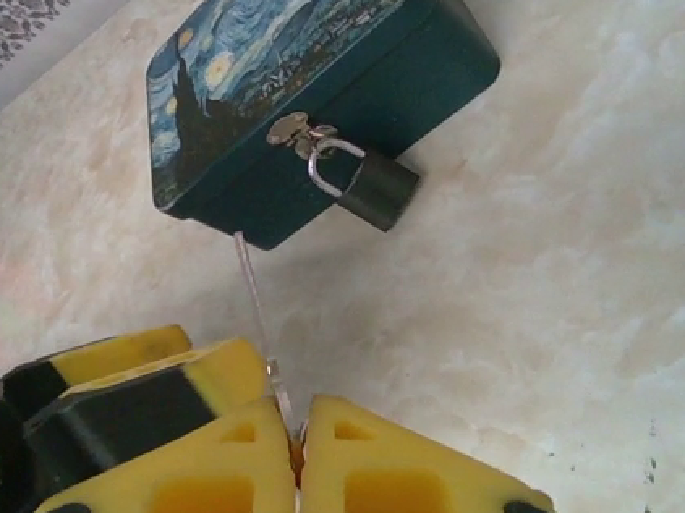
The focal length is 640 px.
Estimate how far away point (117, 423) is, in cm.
17.9
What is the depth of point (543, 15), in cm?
29.4
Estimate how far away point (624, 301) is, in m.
0.222
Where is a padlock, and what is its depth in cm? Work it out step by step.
Location: (381, 186)
Edges: (311, 152), (407, 206)
Size in the image = √((407 - 311)² + (206 - 152)²) = 110 px
Real size ≈ 5.2 cm
Depth = focal length · real size / size in the image = 640 · 5.2 / 110 = 30.3 cm
